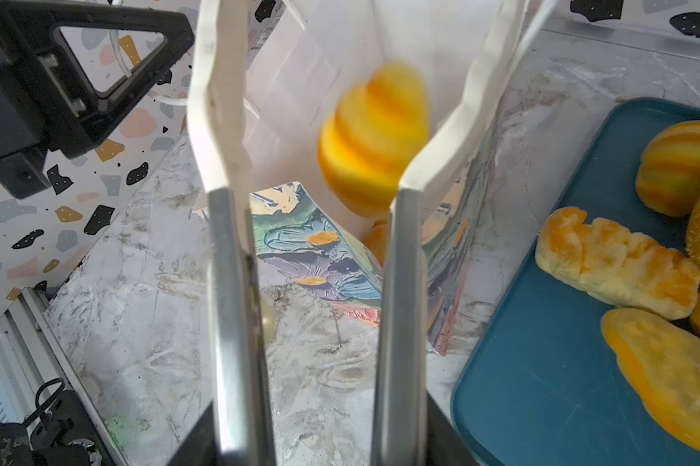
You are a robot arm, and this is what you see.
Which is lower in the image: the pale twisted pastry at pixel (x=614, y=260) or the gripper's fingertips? The gripper's fingertips are lower in the image.
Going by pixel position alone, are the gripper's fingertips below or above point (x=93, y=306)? In the image, the gripper's fingertips are below point (x=93, y=306).
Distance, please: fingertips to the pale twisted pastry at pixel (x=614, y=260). It's 30.7 cm.
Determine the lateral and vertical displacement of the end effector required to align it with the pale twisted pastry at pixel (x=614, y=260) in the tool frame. The gripper should go 24.2 cm to the right and 8.0 cm down.
